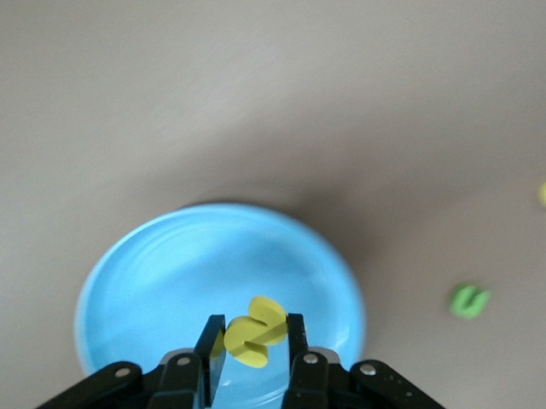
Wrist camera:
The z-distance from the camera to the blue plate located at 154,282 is 238mm.
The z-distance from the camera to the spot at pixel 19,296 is 244mm.
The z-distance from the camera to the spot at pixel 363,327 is 265mm.
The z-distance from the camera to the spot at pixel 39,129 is 216mm.
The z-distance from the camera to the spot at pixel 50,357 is 258mm.
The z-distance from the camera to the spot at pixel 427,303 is 264mm.
